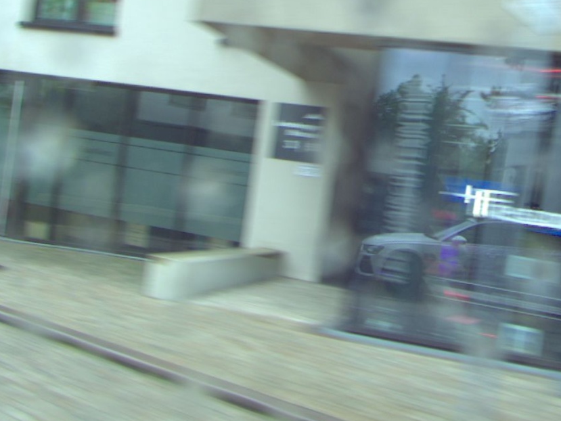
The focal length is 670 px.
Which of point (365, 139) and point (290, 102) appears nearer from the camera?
point (290, 102)

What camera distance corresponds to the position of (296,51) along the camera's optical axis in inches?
310

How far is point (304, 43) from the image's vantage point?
713 cm

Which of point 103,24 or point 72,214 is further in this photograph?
point 72,214

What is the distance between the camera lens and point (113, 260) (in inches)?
402

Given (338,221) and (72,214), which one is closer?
(338,221)

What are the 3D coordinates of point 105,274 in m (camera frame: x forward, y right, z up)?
(8.91, -2.21, -0.79)

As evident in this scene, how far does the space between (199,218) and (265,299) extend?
2905 mm

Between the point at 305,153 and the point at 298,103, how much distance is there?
2.33 feet

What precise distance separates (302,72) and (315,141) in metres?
1.07

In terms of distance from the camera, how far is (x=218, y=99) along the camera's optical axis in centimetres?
1043

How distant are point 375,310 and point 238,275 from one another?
227 centimetres

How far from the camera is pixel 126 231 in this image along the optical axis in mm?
12907

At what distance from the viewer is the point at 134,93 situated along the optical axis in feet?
36.4

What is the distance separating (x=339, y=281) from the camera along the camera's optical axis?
32.7 feet

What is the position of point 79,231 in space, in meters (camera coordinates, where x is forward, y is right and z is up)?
(13.25, -3.77, -0.40)

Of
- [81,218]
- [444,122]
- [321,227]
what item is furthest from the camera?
[81,218]

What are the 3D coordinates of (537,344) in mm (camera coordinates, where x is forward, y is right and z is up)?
(6136, 2457, -1235)

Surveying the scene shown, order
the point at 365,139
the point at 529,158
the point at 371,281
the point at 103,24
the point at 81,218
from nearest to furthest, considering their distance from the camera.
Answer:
the point at 529,158 < the point at 371,281 < the point at 365,139 < the point at 103,24 < the point at 81,218

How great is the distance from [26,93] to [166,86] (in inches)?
167

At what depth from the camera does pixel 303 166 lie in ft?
32.1

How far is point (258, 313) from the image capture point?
713 cm

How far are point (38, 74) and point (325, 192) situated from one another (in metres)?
5.40
